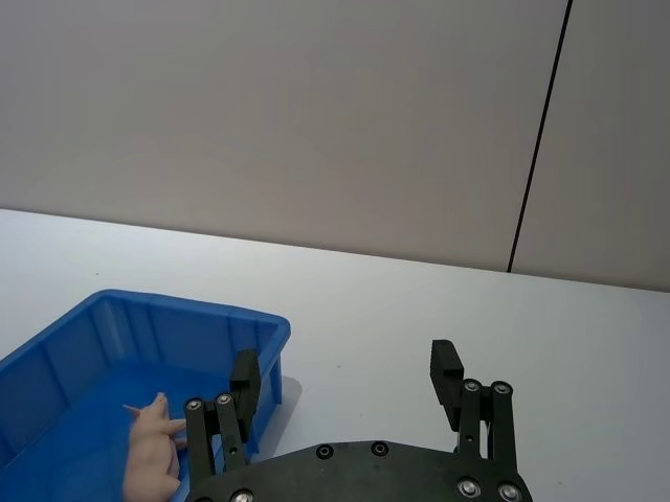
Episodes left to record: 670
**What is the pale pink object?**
A toy pig

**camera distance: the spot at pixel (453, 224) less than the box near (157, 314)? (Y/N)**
N

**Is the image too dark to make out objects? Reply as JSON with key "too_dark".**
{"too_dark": false}

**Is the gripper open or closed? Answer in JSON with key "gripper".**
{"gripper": "open"}

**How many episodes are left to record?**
There are 670 episodes left to record.

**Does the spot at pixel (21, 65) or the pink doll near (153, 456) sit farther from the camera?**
The spot at pixel (21, 65)

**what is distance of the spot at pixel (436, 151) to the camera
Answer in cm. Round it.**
48 centimetres

